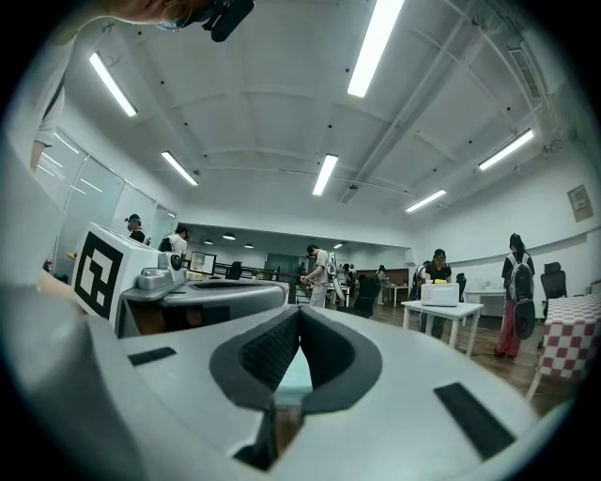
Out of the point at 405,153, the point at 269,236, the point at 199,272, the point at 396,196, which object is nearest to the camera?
the point at 405,153

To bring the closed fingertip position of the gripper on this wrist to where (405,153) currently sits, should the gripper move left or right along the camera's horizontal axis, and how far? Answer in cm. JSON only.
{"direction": "right", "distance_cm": 212.0}

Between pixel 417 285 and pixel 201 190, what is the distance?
6980mm

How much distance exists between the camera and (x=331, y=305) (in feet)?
14.300

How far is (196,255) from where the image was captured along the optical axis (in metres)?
2.847

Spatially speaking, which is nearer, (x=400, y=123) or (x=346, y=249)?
(x=400, y=123)

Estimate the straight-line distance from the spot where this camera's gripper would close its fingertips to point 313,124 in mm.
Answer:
2938

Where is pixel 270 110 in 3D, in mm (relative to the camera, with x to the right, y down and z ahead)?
(-487, -2209, 1934)

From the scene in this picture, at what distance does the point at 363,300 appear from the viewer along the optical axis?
224.5cm

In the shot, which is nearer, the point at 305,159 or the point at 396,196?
the point at 305,159

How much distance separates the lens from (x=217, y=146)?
2.679 metres

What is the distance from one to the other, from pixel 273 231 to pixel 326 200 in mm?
1850

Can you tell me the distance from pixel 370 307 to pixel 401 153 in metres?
3.019

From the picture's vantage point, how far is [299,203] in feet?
13.561

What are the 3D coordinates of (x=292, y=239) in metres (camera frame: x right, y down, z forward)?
(-0.250, 0.033, 5.282)

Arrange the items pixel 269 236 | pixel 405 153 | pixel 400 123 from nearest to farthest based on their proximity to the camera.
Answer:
pixel 400 123
pixel 405 153
pixel 269 236

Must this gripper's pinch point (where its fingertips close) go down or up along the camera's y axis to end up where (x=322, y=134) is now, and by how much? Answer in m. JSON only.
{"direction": "up", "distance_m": 2.016}

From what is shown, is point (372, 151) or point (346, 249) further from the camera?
point (346, 249)

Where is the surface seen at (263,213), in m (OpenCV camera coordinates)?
(-1.032, -0.707, 3.990)

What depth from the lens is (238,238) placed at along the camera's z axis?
5.234 metres

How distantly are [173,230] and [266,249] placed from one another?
3.212 meters

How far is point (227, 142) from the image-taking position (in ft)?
8.555

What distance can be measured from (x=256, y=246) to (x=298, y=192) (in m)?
2.547

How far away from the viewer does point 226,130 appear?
2.290 m

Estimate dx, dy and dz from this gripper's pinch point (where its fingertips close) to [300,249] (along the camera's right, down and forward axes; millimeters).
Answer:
(73, 366, 5153)

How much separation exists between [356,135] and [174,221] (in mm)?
5282

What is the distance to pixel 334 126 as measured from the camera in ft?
6.885
